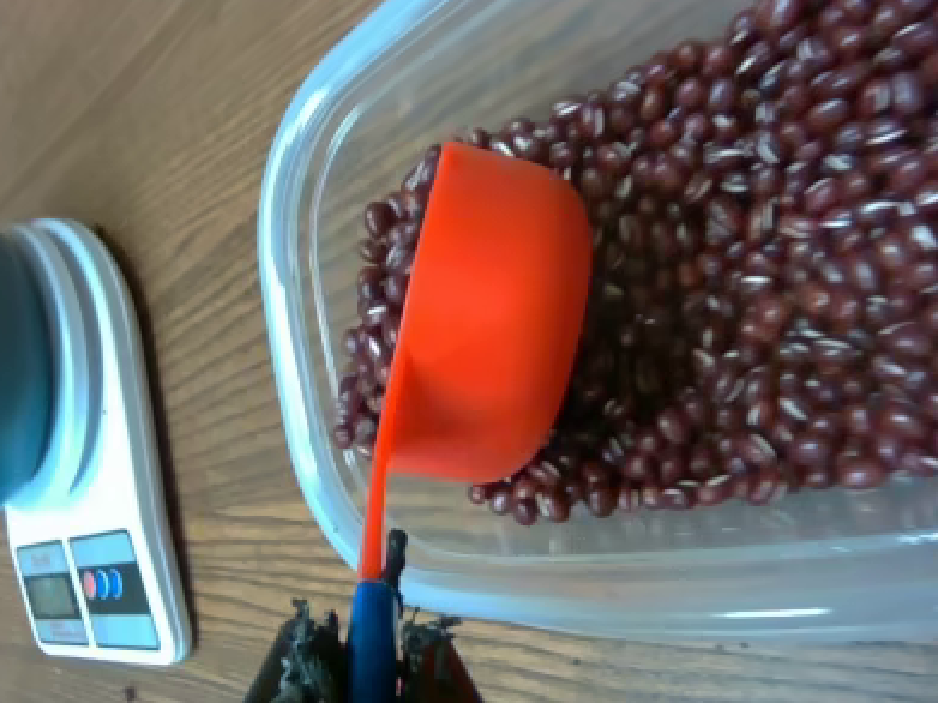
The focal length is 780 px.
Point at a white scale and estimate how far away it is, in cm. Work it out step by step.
Location: (89, 536)
Edges: (38, 222), (112, 660)
Apparent size = sqrt((112 - 38)**2 + (660 - 222)**2) = 444 px
Actual size ~ 21.1 cm
Depth = focal length * actual size / apparent size = 780 * 21.1 / 444 = 37.1 cm
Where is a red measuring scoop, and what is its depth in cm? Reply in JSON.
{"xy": [504, 245], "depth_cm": 12.9}
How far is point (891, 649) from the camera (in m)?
0.16
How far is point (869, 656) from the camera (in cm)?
16.1
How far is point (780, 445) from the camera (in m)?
0.14
